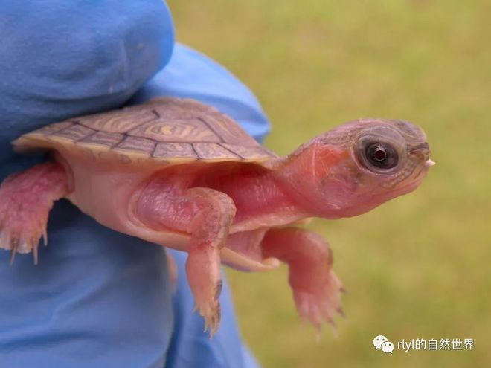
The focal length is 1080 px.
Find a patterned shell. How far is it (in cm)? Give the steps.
Position in the image: (152, 135)
Opposite edges: (13, 142), (274, 155)
Size in pixels = sqrt((274 - 13)**2 + (155 - 142)**2) = 261 px
Real size ~ 2.6 cm
Distance = focal length * real size / size in pixels = 1080 * 2.6 / 261 = 10.8 cm
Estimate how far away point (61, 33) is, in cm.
10.6
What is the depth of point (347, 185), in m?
0.10
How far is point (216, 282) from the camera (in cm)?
9.8
